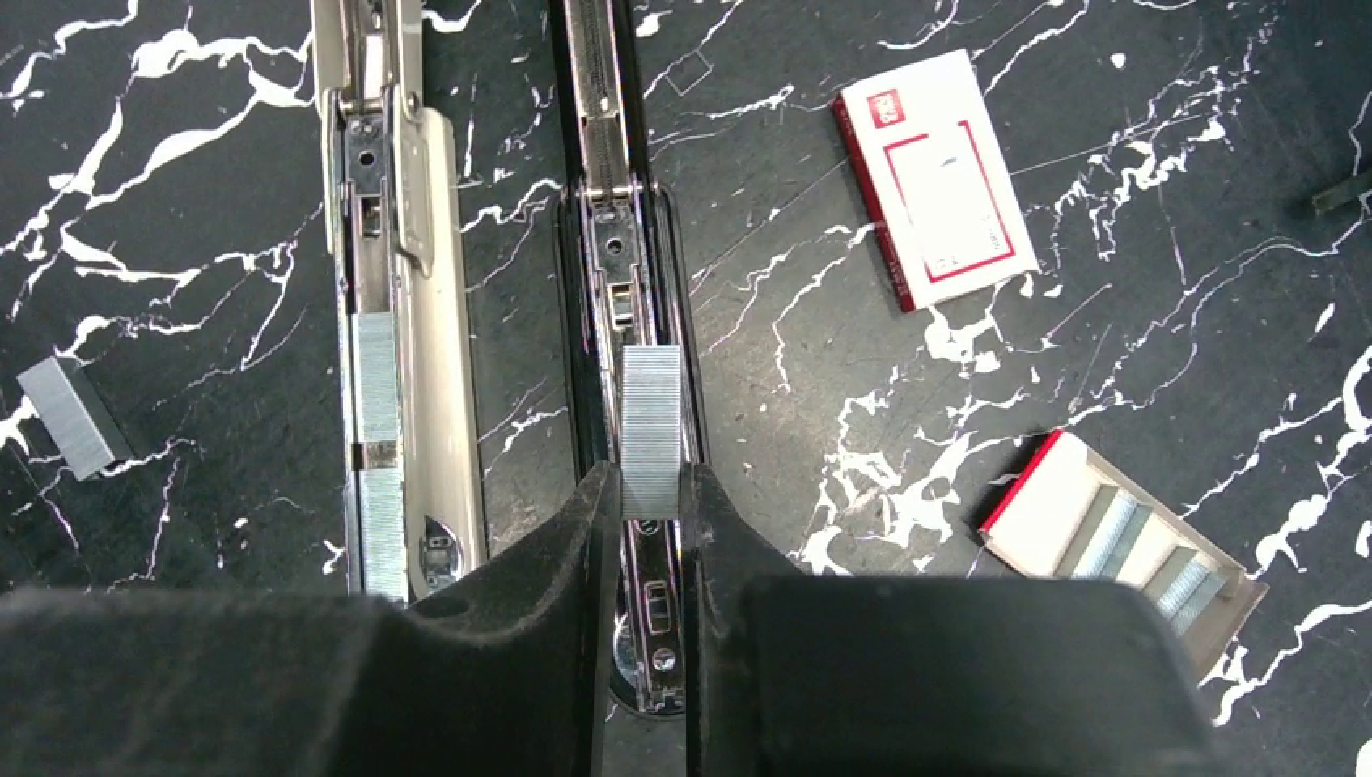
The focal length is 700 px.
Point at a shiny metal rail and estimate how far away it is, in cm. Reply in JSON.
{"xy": [381, 324], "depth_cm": 18.3}
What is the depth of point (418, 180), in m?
0.193
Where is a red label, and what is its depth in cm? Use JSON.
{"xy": [885, 109], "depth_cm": 20.4}
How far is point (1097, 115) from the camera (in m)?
0.216
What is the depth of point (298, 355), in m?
0.211
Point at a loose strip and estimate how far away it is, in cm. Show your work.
Position in the image: (65, 416)
Endpoints: (41, 361), (106, 469)
Size in pixels = √((106 - 41)² + (469 - 361)²) = 126 px
Actual size ≈ 3.7 cm
Distance = focal length · actual size / size in pixels = 700 · 3.7 / 126 = 20.6 cm
